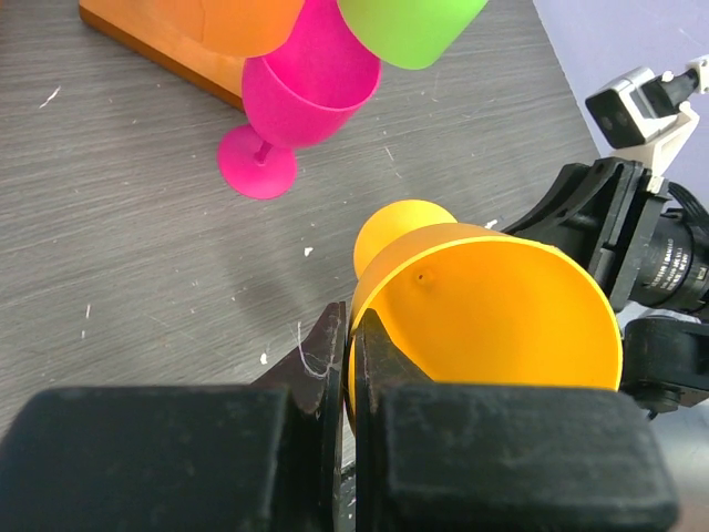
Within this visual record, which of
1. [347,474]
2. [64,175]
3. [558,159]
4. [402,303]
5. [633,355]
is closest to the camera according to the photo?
[402,303]

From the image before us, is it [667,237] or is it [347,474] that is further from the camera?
[347,474]

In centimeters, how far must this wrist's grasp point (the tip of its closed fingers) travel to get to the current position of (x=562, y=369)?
7.4

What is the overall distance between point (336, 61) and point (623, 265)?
22.4 cm

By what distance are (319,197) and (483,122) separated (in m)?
0.267

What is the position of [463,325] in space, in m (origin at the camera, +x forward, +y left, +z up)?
(0.182, -0.046, -0.024)

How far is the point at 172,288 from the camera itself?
350mm

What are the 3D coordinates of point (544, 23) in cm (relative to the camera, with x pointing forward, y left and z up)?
(67.3, -29.7, 38.2)

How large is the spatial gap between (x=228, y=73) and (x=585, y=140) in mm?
530

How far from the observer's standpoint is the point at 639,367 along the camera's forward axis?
0.412 metres

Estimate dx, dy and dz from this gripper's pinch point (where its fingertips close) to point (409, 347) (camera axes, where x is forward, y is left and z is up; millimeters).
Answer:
(39, -26, -18)

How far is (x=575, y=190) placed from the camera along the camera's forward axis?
0.912 feet

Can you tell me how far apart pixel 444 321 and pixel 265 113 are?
18.1 centimetres

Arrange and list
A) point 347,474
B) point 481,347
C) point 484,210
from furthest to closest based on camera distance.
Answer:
point 484,210 > point 347,474 > point 481,347

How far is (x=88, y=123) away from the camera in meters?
0.349

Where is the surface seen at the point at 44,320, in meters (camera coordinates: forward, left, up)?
(0.307, 0.222, -0.038)

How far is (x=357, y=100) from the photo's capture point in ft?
0.926

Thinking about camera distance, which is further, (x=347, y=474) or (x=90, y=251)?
(x=347, y=474)

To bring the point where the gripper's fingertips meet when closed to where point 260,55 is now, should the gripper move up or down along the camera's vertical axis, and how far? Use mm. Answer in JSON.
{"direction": "up", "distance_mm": 134}

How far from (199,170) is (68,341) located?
17.2 centimetres

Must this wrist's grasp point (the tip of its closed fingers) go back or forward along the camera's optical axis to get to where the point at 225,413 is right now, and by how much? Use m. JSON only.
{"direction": "back", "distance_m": 0.116}

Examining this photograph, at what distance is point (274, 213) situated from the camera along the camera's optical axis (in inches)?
15.88

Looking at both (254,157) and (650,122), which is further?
(254,157)

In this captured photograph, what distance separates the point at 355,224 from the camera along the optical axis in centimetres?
43.9

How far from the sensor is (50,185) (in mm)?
327

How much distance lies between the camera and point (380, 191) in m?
0.462

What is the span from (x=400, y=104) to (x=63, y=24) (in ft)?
1.079
